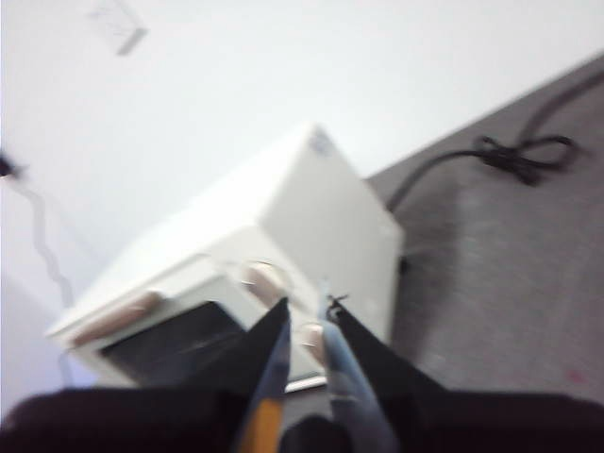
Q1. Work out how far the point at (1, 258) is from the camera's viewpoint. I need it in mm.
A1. I'd say 1293 mm.

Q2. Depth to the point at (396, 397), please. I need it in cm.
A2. Roughly 6.8 cm from the viewpoint.

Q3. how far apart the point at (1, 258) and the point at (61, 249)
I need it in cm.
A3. It's about 24.7 cm.

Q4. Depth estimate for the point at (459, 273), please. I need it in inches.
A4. Somewhere near 17.8 in.

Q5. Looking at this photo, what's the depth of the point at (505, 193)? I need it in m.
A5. 0.511 m, roughly.

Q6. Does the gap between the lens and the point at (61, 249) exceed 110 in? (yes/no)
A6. no

